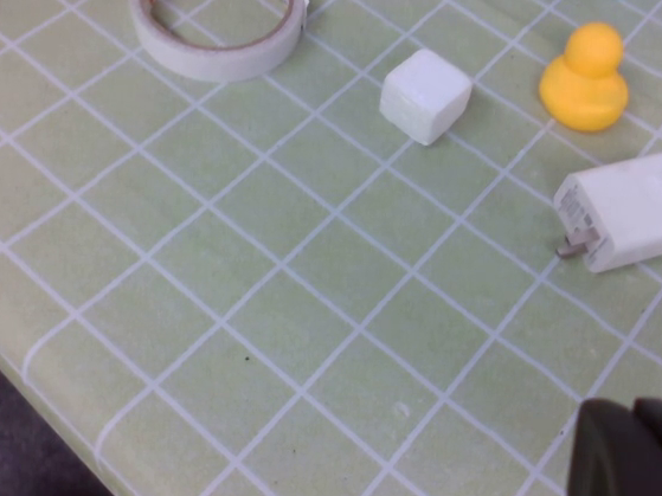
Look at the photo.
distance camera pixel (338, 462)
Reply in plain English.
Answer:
The depth of pixel (338, 462) is 0.301 m.
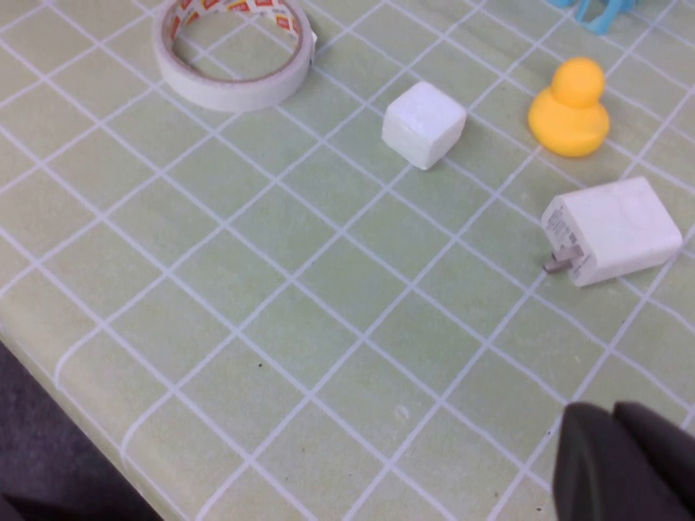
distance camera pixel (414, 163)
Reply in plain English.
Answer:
The depth of pixel (414, 163) is 0.391 m.
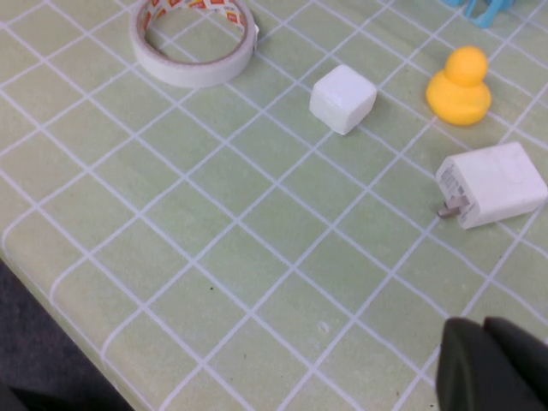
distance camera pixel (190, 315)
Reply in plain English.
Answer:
The depth of pixel (190, 315) is 0.312 m.
